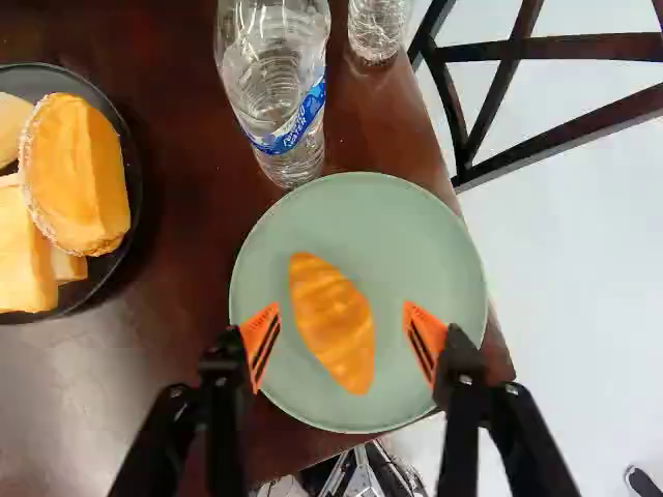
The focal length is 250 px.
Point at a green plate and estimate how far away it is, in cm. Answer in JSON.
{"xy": [424, 243], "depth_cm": 25.6}
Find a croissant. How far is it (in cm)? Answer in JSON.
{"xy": [332, 321], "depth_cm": 21.5}
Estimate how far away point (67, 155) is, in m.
0.189
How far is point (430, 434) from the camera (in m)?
1.026
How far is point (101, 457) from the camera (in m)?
0.239
